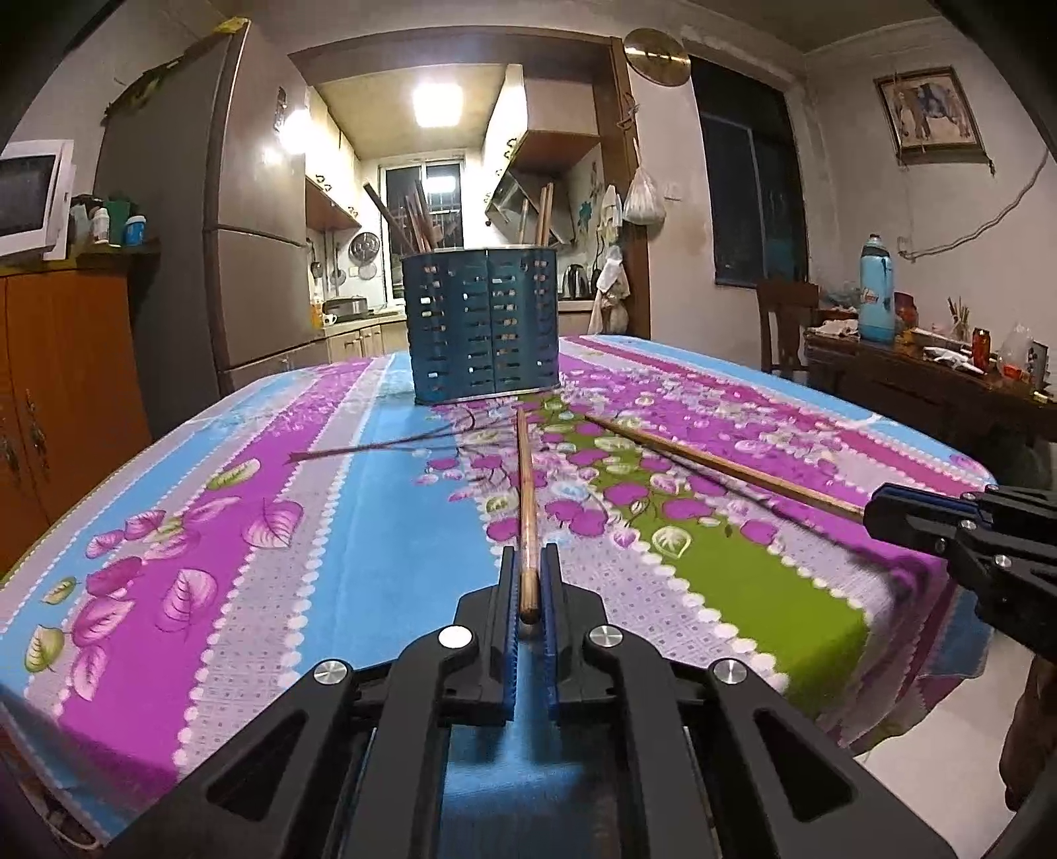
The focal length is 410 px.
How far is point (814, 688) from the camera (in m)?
0.079
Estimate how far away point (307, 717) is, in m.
0.053
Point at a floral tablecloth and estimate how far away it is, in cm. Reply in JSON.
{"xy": [197, 528], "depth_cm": 16.8}
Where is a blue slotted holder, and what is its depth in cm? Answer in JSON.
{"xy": [485, 324], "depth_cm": 34.7}
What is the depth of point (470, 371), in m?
0.361
